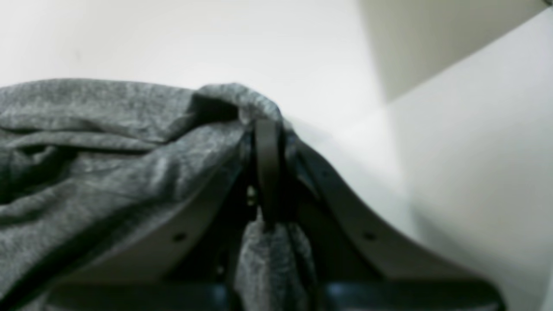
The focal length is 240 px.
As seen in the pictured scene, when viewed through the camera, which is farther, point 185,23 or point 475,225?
point 185,23

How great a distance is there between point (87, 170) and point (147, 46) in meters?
0.094

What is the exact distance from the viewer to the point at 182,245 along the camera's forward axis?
0.054 meters

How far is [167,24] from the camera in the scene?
172 mm

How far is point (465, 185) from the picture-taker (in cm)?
13.6

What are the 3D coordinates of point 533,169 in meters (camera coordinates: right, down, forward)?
(0.151, 0.008, 0.137)

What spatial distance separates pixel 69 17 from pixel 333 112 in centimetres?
20.9

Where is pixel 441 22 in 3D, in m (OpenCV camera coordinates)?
(0.116, -0.094, 0.165)

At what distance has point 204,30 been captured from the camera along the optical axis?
170 mm

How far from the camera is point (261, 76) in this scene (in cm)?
16.0

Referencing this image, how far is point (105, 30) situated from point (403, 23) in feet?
0.708

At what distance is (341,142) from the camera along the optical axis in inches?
5.74

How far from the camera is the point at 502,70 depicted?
0.504ft

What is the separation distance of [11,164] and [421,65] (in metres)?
0.259

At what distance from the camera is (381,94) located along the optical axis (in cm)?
15.3

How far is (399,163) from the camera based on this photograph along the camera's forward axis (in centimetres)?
14.1

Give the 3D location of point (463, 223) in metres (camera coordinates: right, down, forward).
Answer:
(0.104, 0.038, 0.131)

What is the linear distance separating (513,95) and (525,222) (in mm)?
79

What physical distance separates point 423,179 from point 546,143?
0.264 feet
